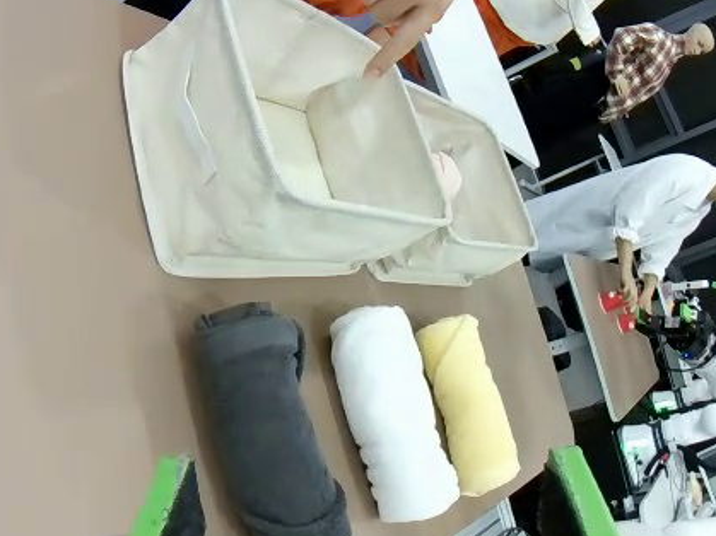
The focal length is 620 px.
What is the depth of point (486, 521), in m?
1.050
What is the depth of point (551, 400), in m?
1.092
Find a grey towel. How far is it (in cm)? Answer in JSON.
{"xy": [270, 434], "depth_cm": 42.7}
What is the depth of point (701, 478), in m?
2.380
